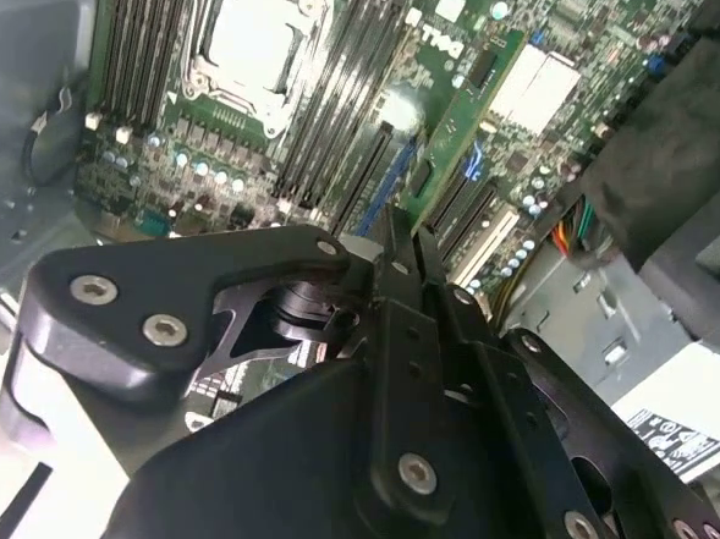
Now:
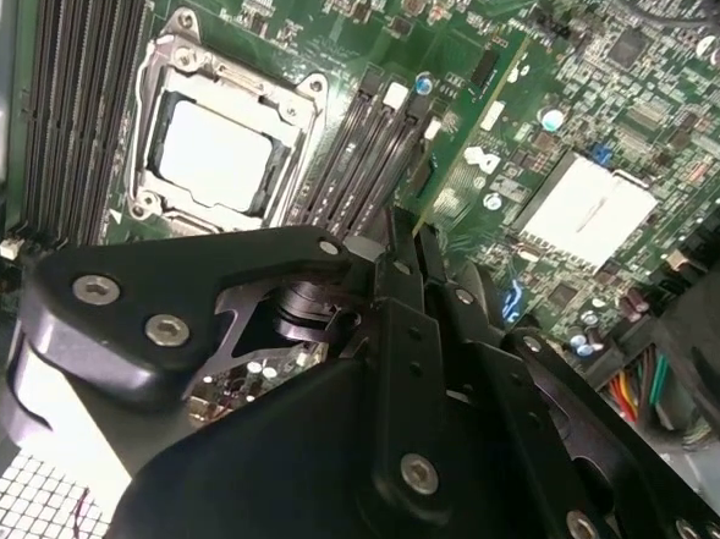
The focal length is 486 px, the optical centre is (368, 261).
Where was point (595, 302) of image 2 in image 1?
[542, 169]
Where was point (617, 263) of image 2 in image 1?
[557, 134]
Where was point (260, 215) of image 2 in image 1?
[284, 93]
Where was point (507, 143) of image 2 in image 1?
[469, 32]
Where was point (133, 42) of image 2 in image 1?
out of view
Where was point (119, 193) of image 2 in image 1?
[176, 77]
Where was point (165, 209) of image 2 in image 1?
[211, 89]
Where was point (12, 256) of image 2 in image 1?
[94, 126]
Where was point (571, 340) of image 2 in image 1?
[523, 201]
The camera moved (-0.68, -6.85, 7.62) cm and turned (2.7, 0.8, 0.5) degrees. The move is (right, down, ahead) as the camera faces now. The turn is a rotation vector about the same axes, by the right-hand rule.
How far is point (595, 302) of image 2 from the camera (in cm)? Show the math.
In image 1: (542, 169)
Lens distortion: small
Corrected for the turn = (542, 169) rotated by (-2.7, -0.8, -0.5) degrees = (532, 191)
Disparity in y = 191 - 302 = -111 px
Pixels from centre = 191 - 261 = -70 px
Depth = (focal length * move down - pixels from centre * move ahead) / disparity = (486 * (-6.85) - (-70) * 7.62) / (-111) = (-3329.1 - (-533.4)) / (-111) = -2795.7 / (-111) = 25.2 cm
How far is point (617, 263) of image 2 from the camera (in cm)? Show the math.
In image 1: (557, 134)
Lens distortion: small
Corrected for the turn = (557, 134) rotated by (-2.7, -0.8, -0.5) degrees = (546, 157)
Disparity in y = 157 - 263 = -106 px
Pixels from centre = 157 - 261 = -104 px
Depth = (focal length * move down - pixels from centre * move ahead) / disparity = (486 * (-6.85) - (-104) * 7.62) / (-106) = (-3329.1 - (-792.48)) / (-106) = -2536.62 / (-106) = 23.9 cm
